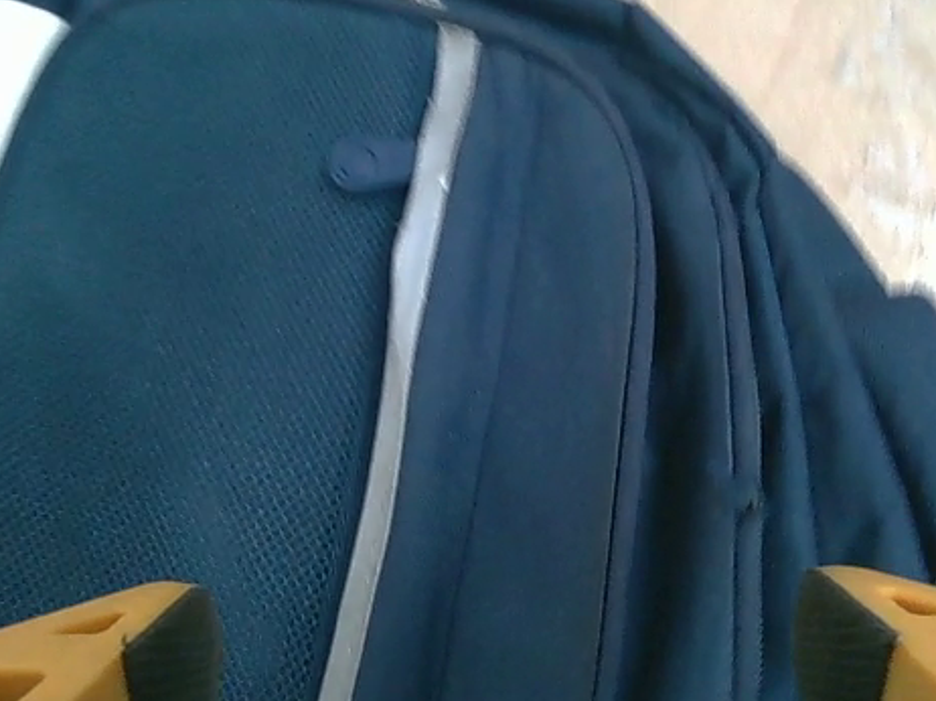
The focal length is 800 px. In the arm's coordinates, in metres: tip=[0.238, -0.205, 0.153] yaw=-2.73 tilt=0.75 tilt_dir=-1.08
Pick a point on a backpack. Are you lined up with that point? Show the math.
Backpack: pixel (325, 268)
Where the gripper would land if it went straight down: (532, 596)
Gap right in the image ≈ -0.046 m
Gap up in the image ≈ 0.068 m
Image right, in the arm's axes = (cos(yaw), sin(yaw)) = (cos(-2.73), sin(-2.73)) = (-0.916, -0.400)
Image up, in the arm's axes = (-sin(yaw), cos(yaw)) = (0.400, -0.916)
Move = gap right × image right + gap up × image up = -0.046 × (-0.916, -0.400) + 0.068 × (0.400, -0.916) = (0.069, -0.044) m
Target = tip + move = (0.238, -0.205) + (0.069, -0.044) = (0.307, -0.249) m
Length of the move = √(0.069² + (-0.044)²) = 0.082 m
Lined up (within 0.02 m)? 0.082 ≥ 0.02, so no
